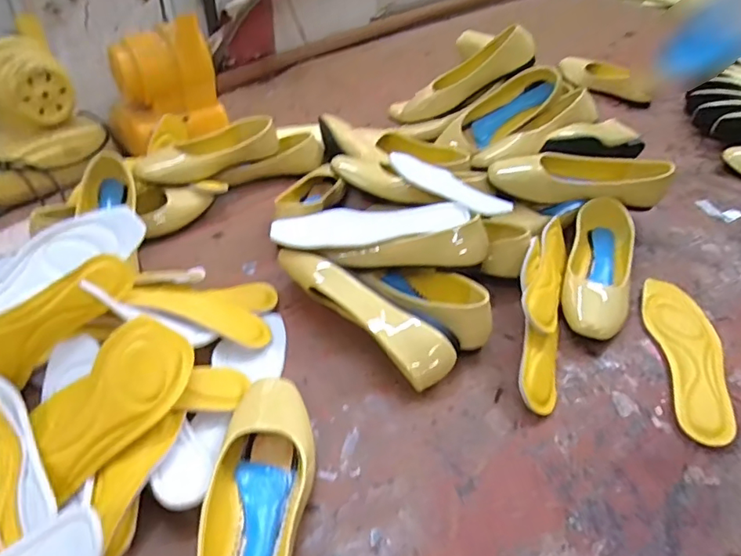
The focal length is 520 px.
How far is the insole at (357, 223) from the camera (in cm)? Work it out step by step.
Edges: (270, 232), (468, 222)
Physical span across the view ≈ 24.8 cm
Span in the image = √((468 − 270)² + (232 − 222)²) = 198 px
Depth = focal length × physical span ÷ span in the image = 520 × 24.8 ÷ 198 = 65.1 cm
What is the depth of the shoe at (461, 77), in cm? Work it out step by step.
Edges: (400, 123), (532, 34)
Physical span across the view ≈ 27.9 cm
Span in the image = √((532 − 400)² + (123 − 34)²) = 159 px
Depth = focal length × physical span ÷ span in the image = 520 × 27.9 ÷ 159 = 91.2 cm
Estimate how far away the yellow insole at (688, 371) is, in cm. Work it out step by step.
Edges: (664, 280), (720, 447)
Physical span across the view ≈ 20.2 cm
Span in the image = √((720 − 664)² + (447 − 280)²) = 176 px
Depth = focal length × physical span ÷ span in the image = 520 × 20.2 ÷ 176 = 59.7 cm
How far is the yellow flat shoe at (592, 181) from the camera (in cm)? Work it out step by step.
Edges: (487, 175), (671, 184)
Physical span across the view ≈ 26.6 cm
Span in the image = √((671 − 487)² + (184 − 175)²) = 184 px
Depth = focal length × physical span ÷ span in the image = 520 × 26.6 ÷ 184 = 75.2 cm
